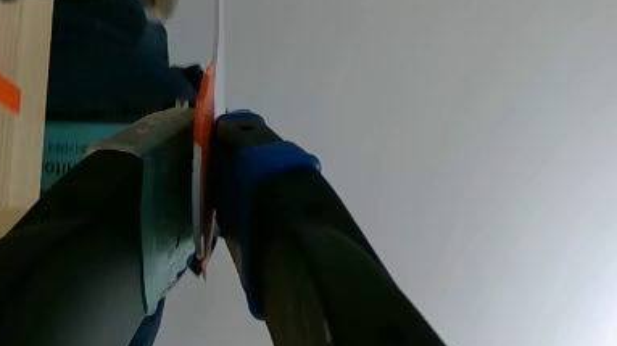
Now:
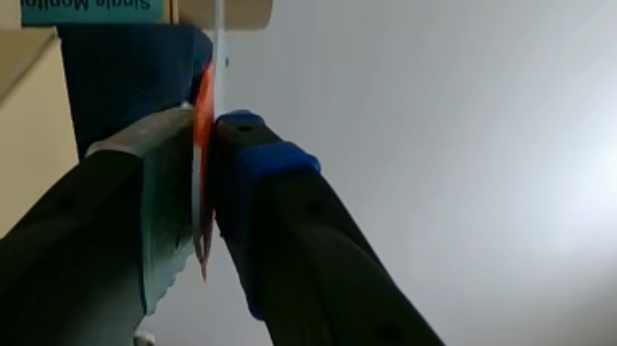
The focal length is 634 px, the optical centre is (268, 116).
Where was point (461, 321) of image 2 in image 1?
out of view
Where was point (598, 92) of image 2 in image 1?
[597, 265]
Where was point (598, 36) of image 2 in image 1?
[592, 209]
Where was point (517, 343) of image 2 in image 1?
out of view
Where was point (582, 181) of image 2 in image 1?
out of view
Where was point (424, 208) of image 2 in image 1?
out of view
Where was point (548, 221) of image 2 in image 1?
out of view
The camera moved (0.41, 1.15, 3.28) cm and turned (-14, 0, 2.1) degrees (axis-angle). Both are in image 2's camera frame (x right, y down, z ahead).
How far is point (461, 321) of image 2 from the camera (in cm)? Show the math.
In image 1: out of view, so can't triangulate
Depth ≈ 224.3 cm
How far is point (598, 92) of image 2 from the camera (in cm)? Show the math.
In image 1: (597, 265)
Lens distortion: small
Corrected for the turn = (597, 265) rotated by (14, 0, -2.1) degrees = (591, 96)
Shift in x = 591 - 598 = -7 px, too small to triangulate
Depth ≈ 141.8 cm
